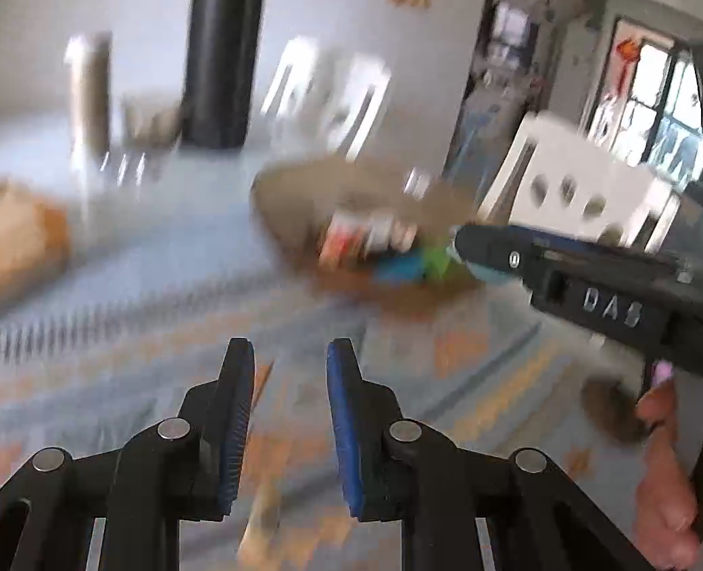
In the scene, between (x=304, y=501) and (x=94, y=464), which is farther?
(x=304, y=501)

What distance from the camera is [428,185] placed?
505mm

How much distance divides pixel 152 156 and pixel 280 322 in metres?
0.402

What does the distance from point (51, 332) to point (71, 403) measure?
7.8cm

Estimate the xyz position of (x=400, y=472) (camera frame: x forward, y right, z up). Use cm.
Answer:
(7.6, 1.1, -3.7)

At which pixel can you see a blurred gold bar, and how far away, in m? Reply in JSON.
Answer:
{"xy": [261, 519], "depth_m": 0.222}

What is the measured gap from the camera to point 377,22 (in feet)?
3.865

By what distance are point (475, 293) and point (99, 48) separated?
0.593m

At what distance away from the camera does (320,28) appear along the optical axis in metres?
1.070

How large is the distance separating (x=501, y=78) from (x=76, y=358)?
183.59 inches

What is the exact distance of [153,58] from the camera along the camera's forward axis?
2.660 feet

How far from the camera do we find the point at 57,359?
262 mm

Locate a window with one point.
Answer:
(656, 110)

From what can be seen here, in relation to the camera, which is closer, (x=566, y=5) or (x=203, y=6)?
(x=203, y=6)

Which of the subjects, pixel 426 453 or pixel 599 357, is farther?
pixel 599 357

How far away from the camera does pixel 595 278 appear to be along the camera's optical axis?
115 mm

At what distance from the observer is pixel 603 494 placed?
0.275 meters

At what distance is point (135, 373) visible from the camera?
0.279 meters

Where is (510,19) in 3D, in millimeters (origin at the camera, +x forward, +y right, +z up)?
(3515, 1809, 2702)

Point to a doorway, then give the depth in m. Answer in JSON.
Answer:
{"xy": [515, 61], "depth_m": 3.895}
